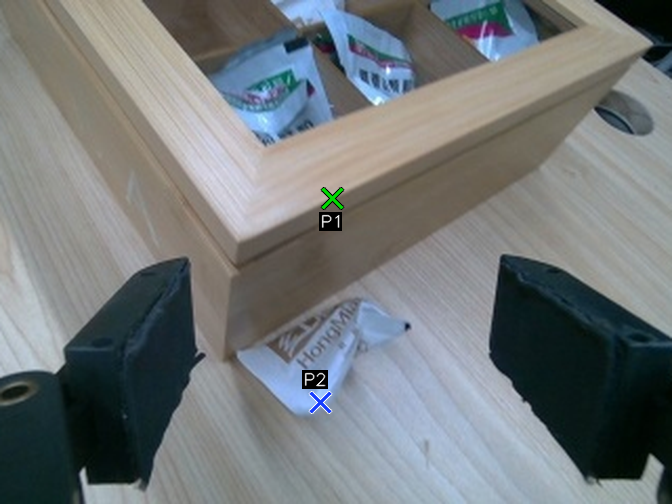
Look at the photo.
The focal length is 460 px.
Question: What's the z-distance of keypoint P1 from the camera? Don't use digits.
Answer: Thirteen centimetres

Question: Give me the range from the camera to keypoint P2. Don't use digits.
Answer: Sixteen centimetres

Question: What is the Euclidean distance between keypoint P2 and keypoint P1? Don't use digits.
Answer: Eight centimetres

